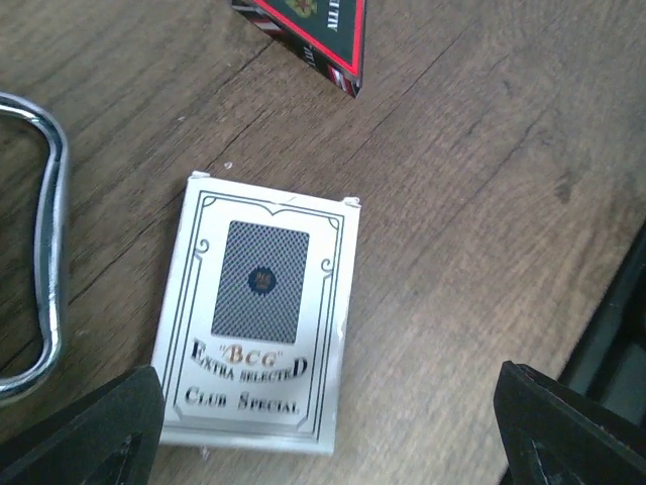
Input: does the gripper need to shift left to line up with the silver card deck
(Y/N)
Output: Y
Input: how much further forward from fingertips to the silver card deck
(in cm)
Output: 4.3 cm
